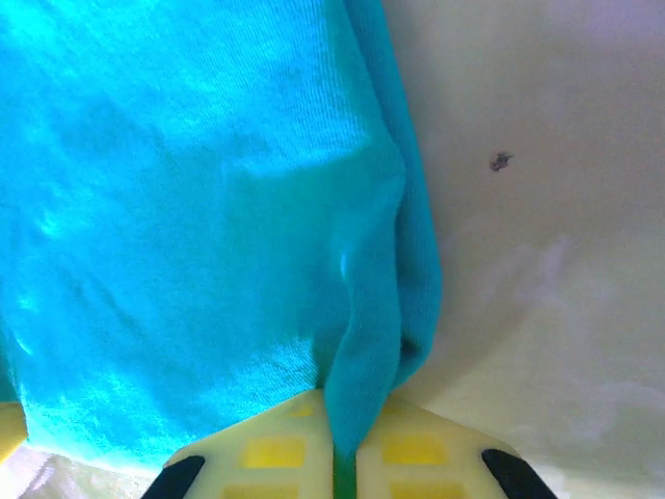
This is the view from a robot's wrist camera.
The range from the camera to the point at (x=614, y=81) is fifty-nine millimetres.
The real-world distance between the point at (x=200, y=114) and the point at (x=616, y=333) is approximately ninety-six millimetres.
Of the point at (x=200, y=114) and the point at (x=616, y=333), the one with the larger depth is the point at (x=200, y=114).
